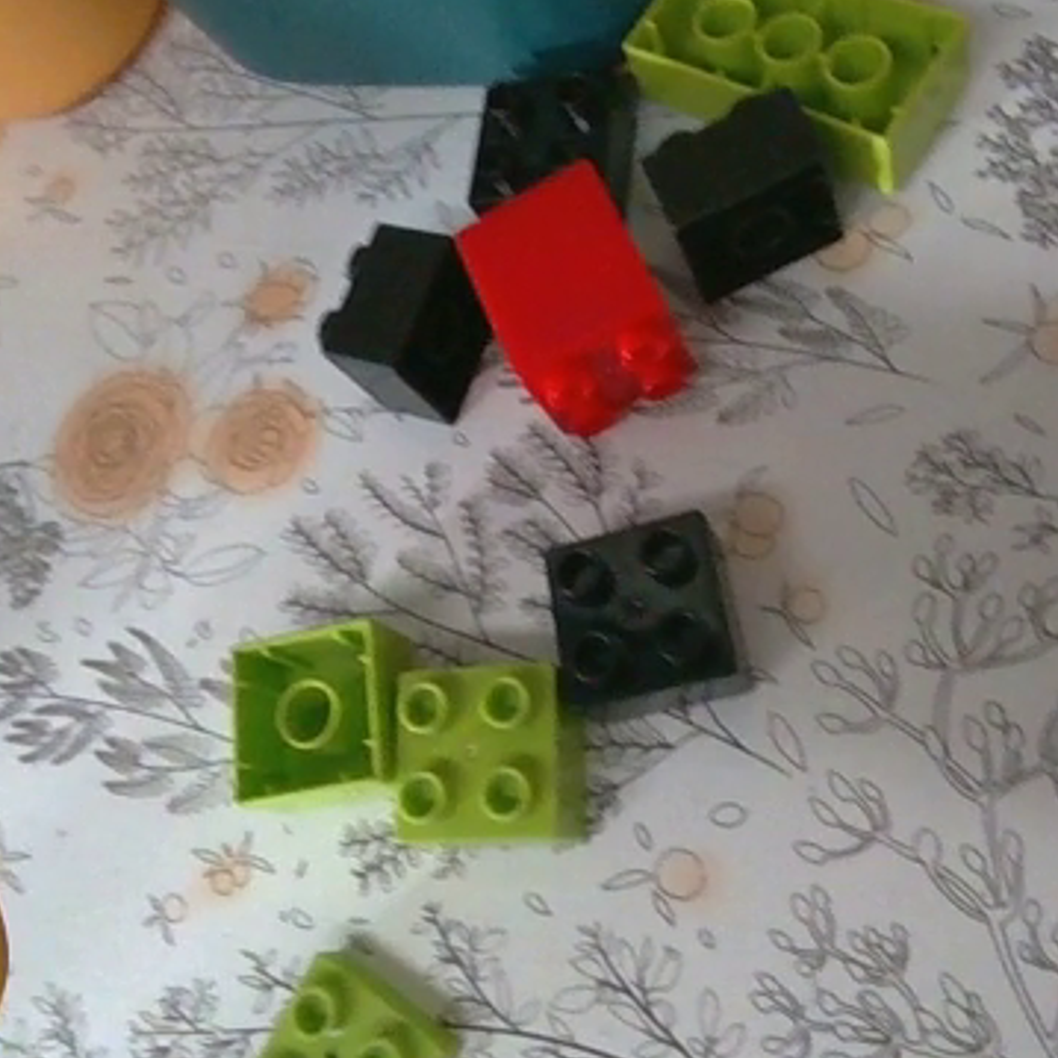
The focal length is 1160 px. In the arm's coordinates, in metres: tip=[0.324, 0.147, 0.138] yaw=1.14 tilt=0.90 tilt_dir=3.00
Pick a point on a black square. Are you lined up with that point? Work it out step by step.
Black square: pixel (646, 608)
Going straight down, the gripper lands at: (784, 934)
Gap right in the picture: about -0.016 m
Gap up in the picture: about 0.054 m
Picture right, in the arm's axes = (cos(yaw), sin(yaw)) = (cos(1.14), sin(1.14)) = (0.418, 0.909)
Picture up, in the arm's axes = (-sin(yaw), cos(yaw)) = (-0.909, 0.418)
Move = gap right * picture right + gap up * picture up = -0.016 * (0.418, 0.909) + 0.054 * (-0.909, 0.418) = (-0.056, 0.008) m
Target = tip + move = (0.324, 0.147) + (-0.056, 0.008) = (0.268, 0.155) m
Length of the move = sqrt((-0.056)^2 + 0.008^2) = 0.057 m
Lined up (within 0.02 m)? 0.057 >= 0.02, so no
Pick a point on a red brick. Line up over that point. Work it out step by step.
Red brick: pixel (579, 296)
Going straight down, the gripper lands at: (784, 934)
Gap right in the picture: about -0.022 m
Gap up in the picture: about 0.113 m
Picture right, in the arm's axes = (cos(yaw), sin(yaw)) = (cos(1.14), sin(1.14)) = (0.418, 0.909)
Picture up, in the arm's axes = (-sin(yaw), cos(yaw)) = (-0.909, 0.418)
Move = gap right * picture right + gap up * picture up = -0.022 * (0.418, 0.909) + 0.113 * (-0.909, 0.418) = (-0.112, 0.027) m
Target = tip + move = (0.324, 0.147) + (-0.112, 0.027) = (0.212, 0.174) m
Length of the move = sqrt((-0.112)^2 + 0.027^2) = 0.115 m
Lined up already (within 0.02 m)? 0.115 >= 0.02, so no
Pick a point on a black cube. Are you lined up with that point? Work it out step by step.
Black cube: pixel (408, 319)
Going straight down, the gripper lands at: (784, 934)
Gap right in the picture: about -0.058 m
Gap up in the picture: about 0.115 m
Picture right, in the arm's axes = (cos(yaw), sin(yaw)) = (cos(1.14), sin(1.14)) = (0.418, 0.909)
Picture up, in the arm's axes = (-sin(yaw), cos(yaw)) = (-0.909, 0.418)
Move = gap right * picture right + gap up * picture up = -0.058 * (0.418, 0.909) + 0.115 * (-0.909, 0.418) = (-0.129, -0.005) m
Target = tip + move = (0.324, 0.147) + (-0.129, -0.005) = (0.195, 0.142) m
Length of the move = sqrt((-0.129)^2 + (-0.005)^2) = 0.129 m
Lined up (within 0.02 m)? 0.129 >= 0.02, so no
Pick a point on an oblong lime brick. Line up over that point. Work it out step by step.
Oblong lime brick: pixel (803, 54)
Going straight down, the gripper lands at: (784, 934)
Gap right in the picture: about 0.025 m
Gap up in the picture: about 0.173 m
Picture right, in the arm's axes = (cos(yaw), sin(yaw)) = (cos(1.14), sin(1.14)) = (0.418, 0.909)
Picture up, in the arm's axes = (-sin(yaw), cos(yaw)) = (-0.909, 0.418)
Move = gap right * picture right + gap up * picture up = 0.025 * (0.418, 0.909) + 0.173 * (-0.909, 0.418) = (-0.147, 0.095) m
Target = tip + move = (0.324, 0.147) + (-0.147, 0.095) = (0.177, 0.242) m
Length of the move = sqrt((-0.147)^2 + 0.095^2) = 0.175 m
Lined up already (within 0.02 m)? 0.175 >= 0.02, so no
